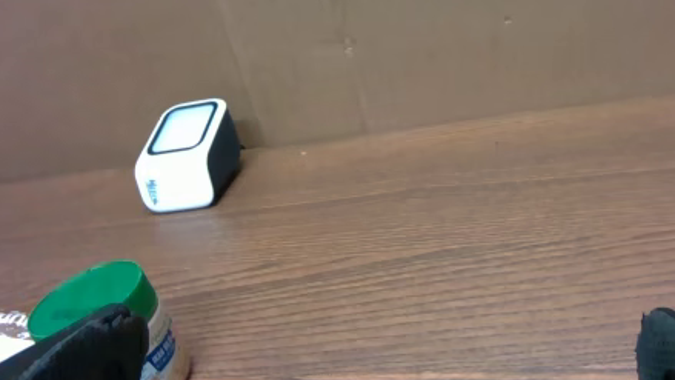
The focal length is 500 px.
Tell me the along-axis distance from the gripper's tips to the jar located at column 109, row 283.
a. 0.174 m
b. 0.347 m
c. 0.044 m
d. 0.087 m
a. 0.174 m
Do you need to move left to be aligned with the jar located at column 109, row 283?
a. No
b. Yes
b. Yes
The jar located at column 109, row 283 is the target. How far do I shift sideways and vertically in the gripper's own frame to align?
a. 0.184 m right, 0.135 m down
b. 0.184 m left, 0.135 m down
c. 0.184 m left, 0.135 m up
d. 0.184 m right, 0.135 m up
b. 0.184 m left, 0.135 m down
